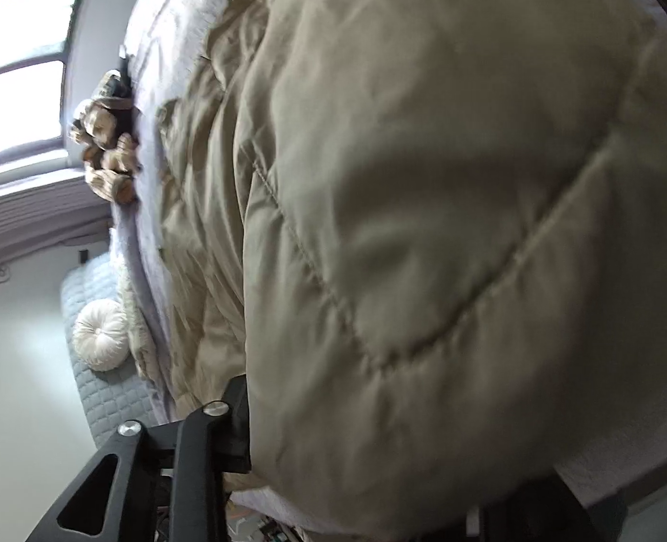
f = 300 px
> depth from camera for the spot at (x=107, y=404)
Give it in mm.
Depth: 996 mm.
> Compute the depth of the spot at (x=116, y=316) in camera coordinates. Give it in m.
I'd estimate 1.167 m.
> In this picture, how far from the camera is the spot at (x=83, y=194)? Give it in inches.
Roughly 57.6 in from the viewpoint.
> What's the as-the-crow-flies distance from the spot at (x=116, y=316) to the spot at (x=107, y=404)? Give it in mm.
That's roughly 451 mm.
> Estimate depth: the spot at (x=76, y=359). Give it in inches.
41.5 in or so.
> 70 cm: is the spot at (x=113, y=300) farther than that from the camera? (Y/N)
Y
